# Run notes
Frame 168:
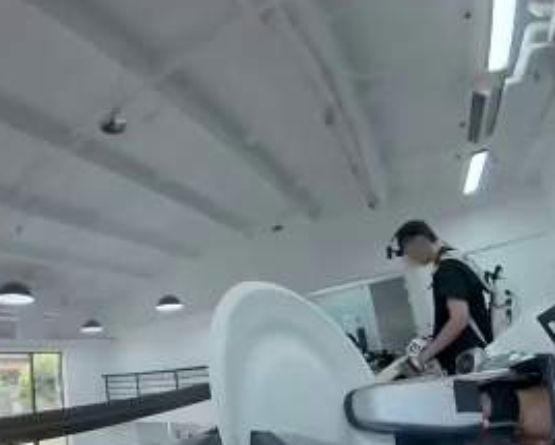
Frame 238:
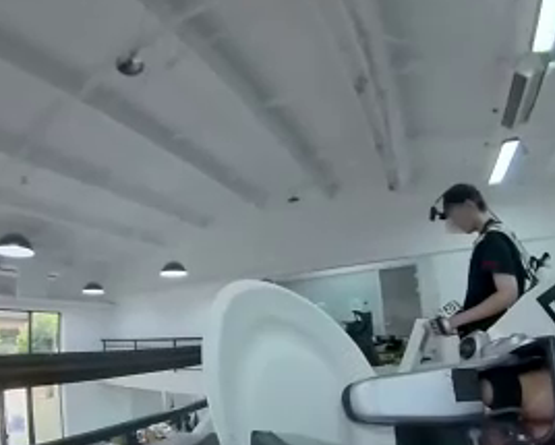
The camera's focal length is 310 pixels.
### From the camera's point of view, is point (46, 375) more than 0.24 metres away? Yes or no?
yes

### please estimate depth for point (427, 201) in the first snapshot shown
5.85 metres, roughly.

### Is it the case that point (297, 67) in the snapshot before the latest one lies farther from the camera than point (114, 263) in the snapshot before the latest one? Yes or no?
no

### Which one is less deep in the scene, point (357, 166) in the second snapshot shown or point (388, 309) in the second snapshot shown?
Point (357, 166) in the second snapshot shown is closer to the camera.

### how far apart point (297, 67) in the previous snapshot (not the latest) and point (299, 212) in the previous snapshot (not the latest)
Roughly 3.35 metres in a straight line.

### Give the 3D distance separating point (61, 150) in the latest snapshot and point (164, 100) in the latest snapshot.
It's about 1.90 metres.

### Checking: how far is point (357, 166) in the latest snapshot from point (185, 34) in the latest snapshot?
Estimated: 3.70 metres.

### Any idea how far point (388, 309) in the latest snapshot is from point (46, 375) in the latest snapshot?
Somewhere around 6.71 metres.

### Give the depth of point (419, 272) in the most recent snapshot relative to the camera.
6.09 metres.

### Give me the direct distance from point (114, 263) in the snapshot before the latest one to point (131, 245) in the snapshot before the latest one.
Roughly 0.92 metres in a straight line.

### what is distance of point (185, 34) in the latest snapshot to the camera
Looks like 2.68 metres.

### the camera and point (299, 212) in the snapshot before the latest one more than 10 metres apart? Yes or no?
no

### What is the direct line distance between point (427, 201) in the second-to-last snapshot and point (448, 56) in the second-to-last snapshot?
Roughly 3.29 metres.

